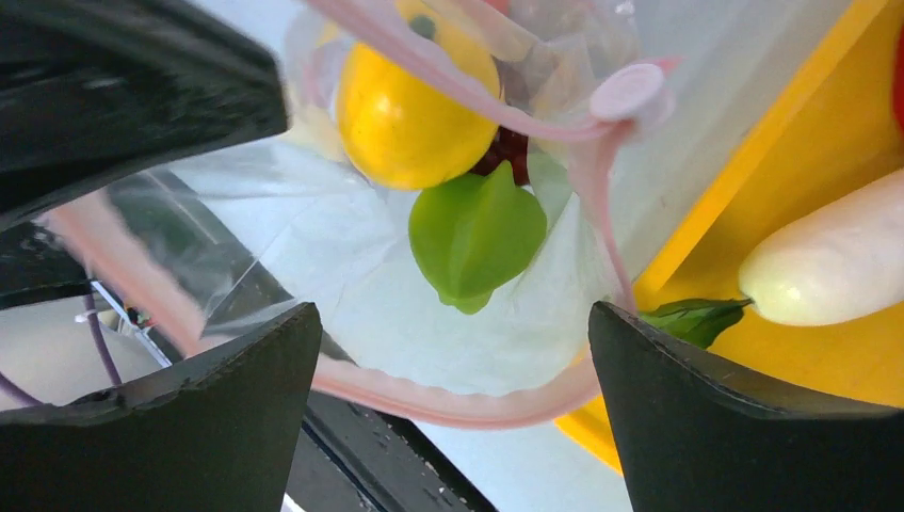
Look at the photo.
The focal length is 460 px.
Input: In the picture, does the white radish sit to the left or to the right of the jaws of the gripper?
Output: right
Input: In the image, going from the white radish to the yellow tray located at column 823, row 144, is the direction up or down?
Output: up
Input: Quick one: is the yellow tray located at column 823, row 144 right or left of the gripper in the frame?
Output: right
